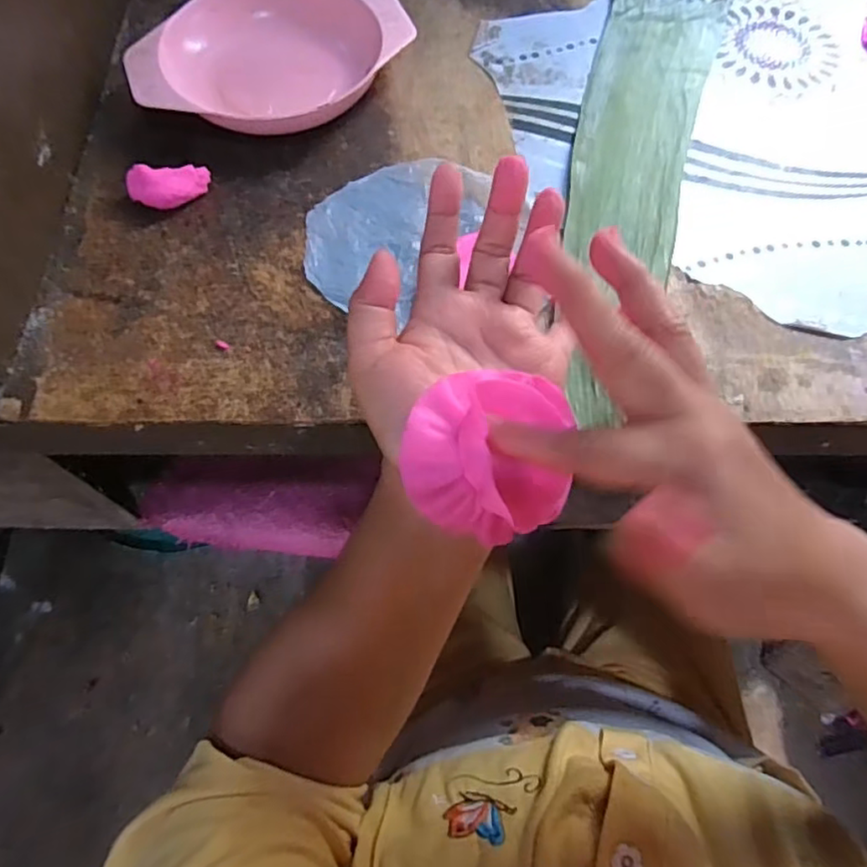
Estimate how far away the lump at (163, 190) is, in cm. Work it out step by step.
Opposite edges: (125, 186), (209, 187)
Real span ≈ 5.2 cm
Span in pixels = √((209 − 125)² + (187 − 186)²) = 84 px
Focal length ≈ 610 px
Distance = focal length × real span ÷ span in pixels = 610 × 5.2 ÷ 84 = 37.8 cm
